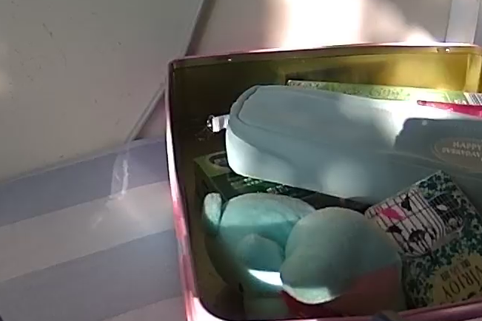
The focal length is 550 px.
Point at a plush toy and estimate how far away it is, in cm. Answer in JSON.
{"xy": [330, 259], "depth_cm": 22.7}
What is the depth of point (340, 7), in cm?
51.8
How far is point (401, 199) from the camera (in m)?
0.29
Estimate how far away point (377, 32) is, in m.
0.56
